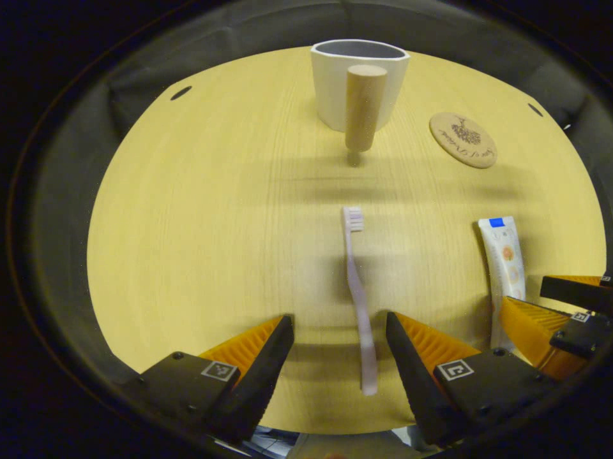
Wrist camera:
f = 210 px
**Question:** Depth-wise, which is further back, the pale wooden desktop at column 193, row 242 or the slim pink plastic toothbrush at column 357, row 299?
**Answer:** The pale wooden desktop

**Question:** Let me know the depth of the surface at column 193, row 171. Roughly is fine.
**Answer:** 0.20 m

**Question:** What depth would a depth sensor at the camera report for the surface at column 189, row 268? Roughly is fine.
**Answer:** 0.17 m

